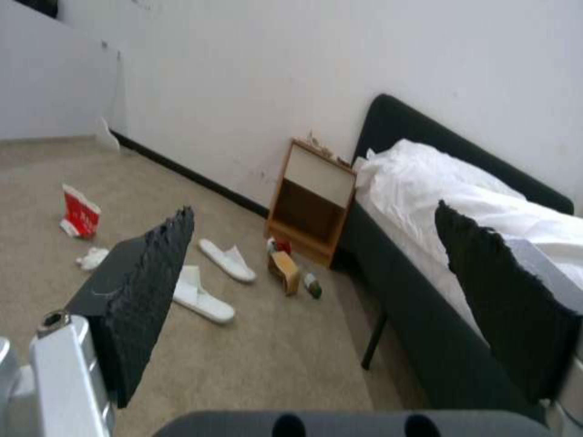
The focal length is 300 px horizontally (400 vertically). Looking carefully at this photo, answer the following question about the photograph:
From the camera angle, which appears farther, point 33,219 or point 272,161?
point 272,161

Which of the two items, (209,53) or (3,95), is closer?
(3,95)

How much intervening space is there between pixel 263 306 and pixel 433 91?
1.50 m

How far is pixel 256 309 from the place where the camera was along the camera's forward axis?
103.0 centimetres

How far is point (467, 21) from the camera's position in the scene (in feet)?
5.72

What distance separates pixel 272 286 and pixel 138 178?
0.85 metres

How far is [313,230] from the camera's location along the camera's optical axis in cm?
180.1

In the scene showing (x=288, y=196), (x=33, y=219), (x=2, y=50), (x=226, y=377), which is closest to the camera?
(x=226, y=377)

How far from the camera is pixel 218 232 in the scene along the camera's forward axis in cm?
141.1

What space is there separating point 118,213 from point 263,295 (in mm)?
611

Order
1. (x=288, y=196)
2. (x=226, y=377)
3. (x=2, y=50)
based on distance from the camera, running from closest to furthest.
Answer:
(x=226, y=377) → (x=2, y=50) → (x=288, y=196)

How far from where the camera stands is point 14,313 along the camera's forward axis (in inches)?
24.15

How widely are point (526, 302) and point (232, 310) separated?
87.5 cm

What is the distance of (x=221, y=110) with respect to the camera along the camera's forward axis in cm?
183.3

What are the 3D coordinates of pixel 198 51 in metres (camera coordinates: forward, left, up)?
(1.779, 0.571, 0.751)

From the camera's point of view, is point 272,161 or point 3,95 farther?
point 272,161

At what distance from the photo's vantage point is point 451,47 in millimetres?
1775

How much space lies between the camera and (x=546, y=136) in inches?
74.72

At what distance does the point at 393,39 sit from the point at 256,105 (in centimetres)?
87.8

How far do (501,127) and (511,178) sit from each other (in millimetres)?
259

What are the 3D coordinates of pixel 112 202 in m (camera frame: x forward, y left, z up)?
(1.194, 0.732, 0.045)

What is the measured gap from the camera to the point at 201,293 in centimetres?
91.7

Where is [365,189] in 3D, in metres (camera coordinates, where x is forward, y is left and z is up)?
(1.458, -0.362, 0.103)
